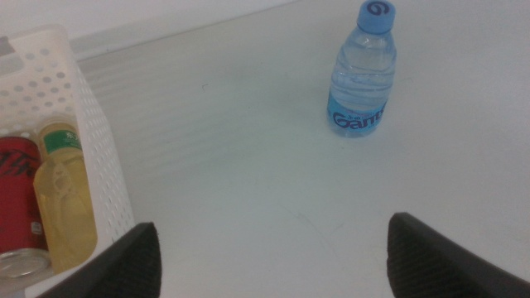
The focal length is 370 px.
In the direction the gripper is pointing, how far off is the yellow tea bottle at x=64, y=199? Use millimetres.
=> 205 millimetres
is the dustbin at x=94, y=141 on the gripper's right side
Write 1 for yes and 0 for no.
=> 0
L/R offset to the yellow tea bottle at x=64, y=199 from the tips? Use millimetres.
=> left 187 millimetres
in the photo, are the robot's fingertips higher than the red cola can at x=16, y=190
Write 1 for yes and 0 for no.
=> 0
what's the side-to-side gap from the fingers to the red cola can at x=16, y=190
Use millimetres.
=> left 233 millimetres
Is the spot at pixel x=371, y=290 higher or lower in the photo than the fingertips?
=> lower
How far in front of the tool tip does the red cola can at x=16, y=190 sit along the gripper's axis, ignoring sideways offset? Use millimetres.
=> 212 millimetres
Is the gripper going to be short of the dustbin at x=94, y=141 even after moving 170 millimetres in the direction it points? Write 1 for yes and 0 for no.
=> 1
